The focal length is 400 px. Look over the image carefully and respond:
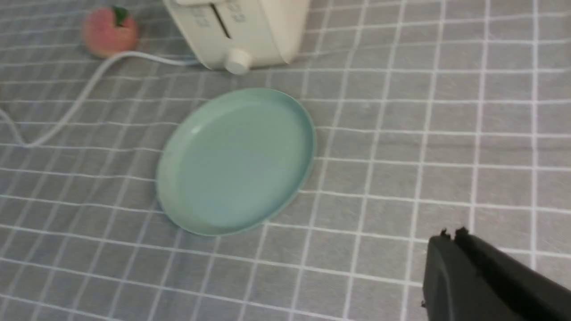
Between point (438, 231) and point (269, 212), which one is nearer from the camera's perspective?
point (438, 231)

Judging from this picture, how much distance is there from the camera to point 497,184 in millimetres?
370

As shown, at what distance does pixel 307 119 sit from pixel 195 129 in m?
0.148

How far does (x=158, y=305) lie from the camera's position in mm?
414

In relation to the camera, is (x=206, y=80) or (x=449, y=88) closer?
(x=449, y=88)

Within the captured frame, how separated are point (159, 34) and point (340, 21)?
28.3 centimetres

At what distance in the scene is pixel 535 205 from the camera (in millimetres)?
352

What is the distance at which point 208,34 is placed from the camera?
462 mm

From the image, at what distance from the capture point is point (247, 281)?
397mm

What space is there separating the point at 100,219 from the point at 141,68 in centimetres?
23.6

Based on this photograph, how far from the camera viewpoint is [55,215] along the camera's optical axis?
0.507m

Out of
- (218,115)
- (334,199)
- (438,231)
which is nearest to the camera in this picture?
(438,231)

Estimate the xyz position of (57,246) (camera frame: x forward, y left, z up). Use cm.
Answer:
(48.2, 28.0, -9.3)

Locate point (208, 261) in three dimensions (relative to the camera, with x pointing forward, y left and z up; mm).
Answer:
(421, 88, -97)

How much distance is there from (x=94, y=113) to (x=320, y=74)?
33.0 cm

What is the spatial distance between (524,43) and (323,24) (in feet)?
0.786

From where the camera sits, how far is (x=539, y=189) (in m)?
0.357

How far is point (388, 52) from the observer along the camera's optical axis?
1.566 feet

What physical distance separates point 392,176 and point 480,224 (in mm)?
90

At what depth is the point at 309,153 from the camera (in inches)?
17.25

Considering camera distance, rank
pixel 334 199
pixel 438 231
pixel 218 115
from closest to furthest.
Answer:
1. pixel 438 231
2. pixel 334 199
3. pixel 218 115

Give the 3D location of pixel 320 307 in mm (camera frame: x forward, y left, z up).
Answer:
(365, -24, -126)

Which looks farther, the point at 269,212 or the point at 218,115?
the point at 218,115
